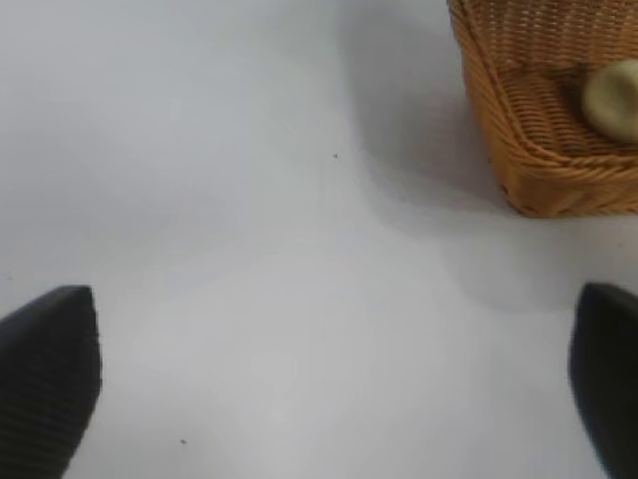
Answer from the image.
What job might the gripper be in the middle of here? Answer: Possibly moving items to or from a basket
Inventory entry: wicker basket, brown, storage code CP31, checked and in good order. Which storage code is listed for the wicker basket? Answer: The wicker basket's storage code is CP31.
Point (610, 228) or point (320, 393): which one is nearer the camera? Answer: point (320, 393)
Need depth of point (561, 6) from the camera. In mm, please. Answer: 501 mm
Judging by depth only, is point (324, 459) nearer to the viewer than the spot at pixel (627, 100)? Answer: yes
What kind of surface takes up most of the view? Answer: A plain white surface
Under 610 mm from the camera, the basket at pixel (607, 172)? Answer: yes
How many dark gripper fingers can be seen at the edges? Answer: Two
